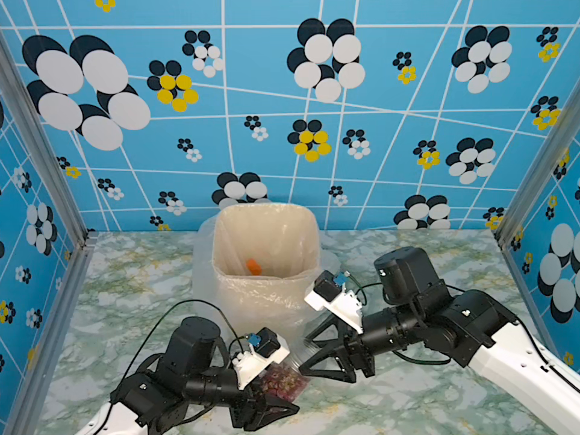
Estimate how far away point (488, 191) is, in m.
1.140
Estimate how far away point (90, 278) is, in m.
1.138
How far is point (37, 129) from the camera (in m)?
0.997
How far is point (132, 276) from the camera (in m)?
1.143
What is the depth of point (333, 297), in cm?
60.2
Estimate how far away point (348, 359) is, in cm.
59.7
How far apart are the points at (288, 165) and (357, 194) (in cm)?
21.0
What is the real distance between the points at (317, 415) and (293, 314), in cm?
22.8
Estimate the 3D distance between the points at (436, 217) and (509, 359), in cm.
82.3
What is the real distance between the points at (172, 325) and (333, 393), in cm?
40.3
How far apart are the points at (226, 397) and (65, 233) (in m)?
0.805
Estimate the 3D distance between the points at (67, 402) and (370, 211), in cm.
87.6
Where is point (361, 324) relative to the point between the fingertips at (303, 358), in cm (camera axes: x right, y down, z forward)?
7.7, -5.8, -5.2
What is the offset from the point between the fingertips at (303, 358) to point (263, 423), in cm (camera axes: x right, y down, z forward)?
-6.0, 9.5, -0.8
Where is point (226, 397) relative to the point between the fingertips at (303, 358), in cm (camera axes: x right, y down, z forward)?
-11.4, 5.1, -2.6
